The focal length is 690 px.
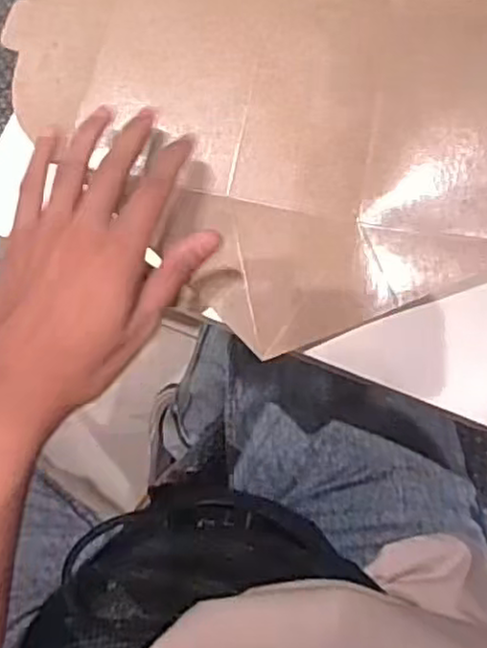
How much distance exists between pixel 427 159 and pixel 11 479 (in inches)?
11.26

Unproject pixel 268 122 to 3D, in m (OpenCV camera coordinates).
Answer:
(0.016, -0.132, 0.427)

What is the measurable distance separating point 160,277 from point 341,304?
11.2 cm

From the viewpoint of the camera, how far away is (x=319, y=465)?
1.766ft

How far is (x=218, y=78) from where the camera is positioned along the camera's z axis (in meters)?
0.43

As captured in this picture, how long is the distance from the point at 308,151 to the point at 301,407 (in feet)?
0.68

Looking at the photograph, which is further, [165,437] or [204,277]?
[165,437]

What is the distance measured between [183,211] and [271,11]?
15.3 cm

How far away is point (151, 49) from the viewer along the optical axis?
1.416ft

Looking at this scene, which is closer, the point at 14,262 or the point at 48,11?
the point at 14,262

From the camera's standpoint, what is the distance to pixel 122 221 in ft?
1.19

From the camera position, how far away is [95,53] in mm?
429

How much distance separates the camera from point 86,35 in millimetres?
429

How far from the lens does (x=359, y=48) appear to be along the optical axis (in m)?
0.43

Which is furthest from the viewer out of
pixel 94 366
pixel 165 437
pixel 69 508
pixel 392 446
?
pixel 165 437

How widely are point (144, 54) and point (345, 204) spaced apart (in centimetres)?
16.7

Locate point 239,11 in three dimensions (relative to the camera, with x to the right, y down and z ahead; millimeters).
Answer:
(-3, -212, 434)

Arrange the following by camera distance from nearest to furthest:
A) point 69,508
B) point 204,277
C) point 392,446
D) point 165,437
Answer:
point 204,277 → point 392,446 → point 69,508 → point 165,437

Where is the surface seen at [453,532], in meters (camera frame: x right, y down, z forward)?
(0.152, 0.143, 0.538)

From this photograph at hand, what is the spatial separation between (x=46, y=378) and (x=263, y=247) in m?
0.14

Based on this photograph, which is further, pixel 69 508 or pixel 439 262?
pixel 69 508

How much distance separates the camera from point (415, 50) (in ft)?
1.37

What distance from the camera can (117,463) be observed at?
1.12 metres
